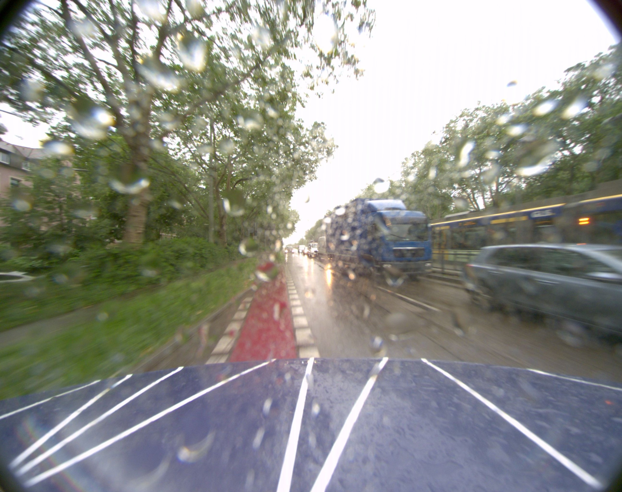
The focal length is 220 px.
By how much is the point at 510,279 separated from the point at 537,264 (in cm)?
48

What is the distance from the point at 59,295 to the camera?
5.47 m

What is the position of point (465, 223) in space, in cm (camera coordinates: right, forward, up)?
(848, 1206, 139)

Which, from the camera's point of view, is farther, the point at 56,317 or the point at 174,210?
the point at 174,210

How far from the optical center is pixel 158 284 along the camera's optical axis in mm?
8609

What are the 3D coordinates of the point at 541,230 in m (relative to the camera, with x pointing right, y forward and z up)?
(8.94, 8.51, 0.68)

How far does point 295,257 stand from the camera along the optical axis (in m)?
31.4

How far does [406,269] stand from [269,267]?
10.6 m

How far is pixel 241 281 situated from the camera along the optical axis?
937 cm

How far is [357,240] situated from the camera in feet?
35.4

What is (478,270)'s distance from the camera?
16.6ft

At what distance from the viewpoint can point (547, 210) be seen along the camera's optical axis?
8.43 m

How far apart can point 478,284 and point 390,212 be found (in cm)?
652

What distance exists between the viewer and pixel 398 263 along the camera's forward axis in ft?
28.1

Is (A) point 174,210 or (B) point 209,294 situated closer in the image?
(B) point 209,294

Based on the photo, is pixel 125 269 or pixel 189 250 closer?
pixel 125 269

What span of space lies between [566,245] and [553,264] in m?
6.51

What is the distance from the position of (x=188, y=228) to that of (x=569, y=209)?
181 feet

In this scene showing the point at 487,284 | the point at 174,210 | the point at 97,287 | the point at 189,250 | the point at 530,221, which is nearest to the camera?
the point at 487,284

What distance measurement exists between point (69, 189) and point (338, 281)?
21602 mm

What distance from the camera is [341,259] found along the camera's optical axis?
45.5 feet

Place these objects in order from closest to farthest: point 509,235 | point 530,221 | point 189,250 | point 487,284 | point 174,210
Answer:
point 487,284
point 530,221
point 509,235
point 189,250
point 174,210

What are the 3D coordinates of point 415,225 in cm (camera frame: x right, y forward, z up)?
(413, 875, 93)
